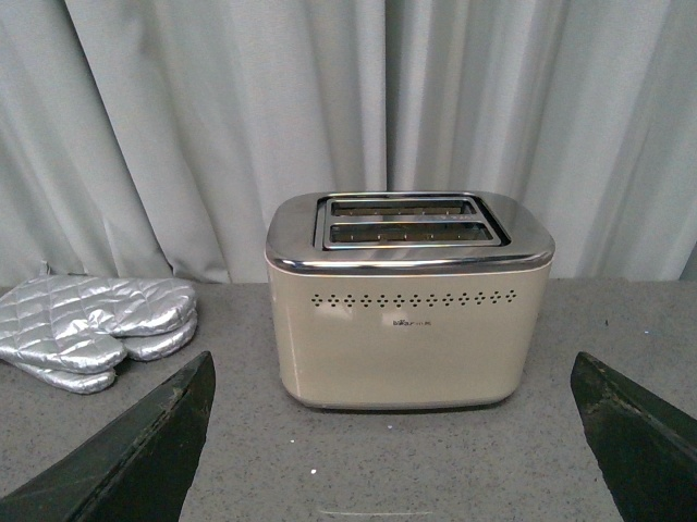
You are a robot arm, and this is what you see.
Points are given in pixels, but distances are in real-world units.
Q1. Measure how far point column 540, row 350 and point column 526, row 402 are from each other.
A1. 9.2 cm

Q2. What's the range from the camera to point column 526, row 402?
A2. 44.8 cm

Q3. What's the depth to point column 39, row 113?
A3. 50.9 cm

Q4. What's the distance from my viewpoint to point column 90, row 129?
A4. 50.6 cm

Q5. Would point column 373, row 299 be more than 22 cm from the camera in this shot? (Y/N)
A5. Y

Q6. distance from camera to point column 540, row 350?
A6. 51.6 cm

